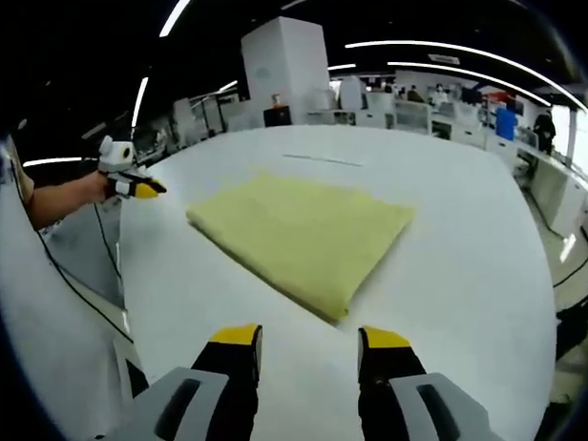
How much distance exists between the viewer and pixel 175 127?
4560mm

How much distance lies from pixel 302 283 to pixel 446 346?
0.158 metres

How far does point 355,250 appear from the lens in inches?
8.66

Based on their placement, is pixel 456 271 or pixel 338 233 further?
pixel 338 233

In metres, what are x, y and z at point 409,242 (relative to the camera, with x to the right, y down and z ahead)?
(0.148, 0.027, 0.227)

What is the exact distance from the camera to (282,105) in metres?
2.737

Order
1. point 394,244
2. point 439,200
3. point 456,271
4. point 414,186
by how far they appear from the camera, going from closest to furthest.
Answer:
point 456,271
point 394,244
point 439,200
point 414,186

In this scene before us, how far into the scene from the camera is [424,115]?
5.179ft

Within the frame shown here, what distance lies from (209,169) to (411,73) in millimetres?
6216

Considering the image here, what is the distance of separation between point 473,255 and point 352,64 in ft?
20.749

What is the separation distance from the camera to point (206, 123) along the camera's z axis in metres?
5.027

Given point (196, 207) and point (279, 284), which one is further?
point (196, 207)

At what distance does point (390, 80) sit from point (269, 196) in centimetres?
593.7

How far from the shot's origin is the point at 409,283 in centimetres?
18.0

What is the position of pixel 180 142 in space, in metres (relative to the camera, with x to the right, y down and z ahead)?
(-3.219, -2.244, 4.807)

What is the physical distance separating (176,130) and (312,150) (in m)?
5.734

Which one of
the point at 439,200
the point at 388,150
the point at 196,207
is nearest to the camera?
the point at 439,200

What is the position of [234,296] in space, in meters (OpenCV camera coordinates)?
(-0.067, 0.084, 0.208)

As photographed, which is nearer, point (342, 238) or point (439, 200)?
point (342, 238)

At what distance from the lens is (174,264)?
27.2cm

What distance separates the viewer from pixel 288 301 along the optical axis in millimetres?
193

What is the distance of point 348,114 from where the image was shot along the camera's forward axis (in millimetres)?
2322

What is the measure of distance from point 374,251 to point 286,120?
9.557 ft
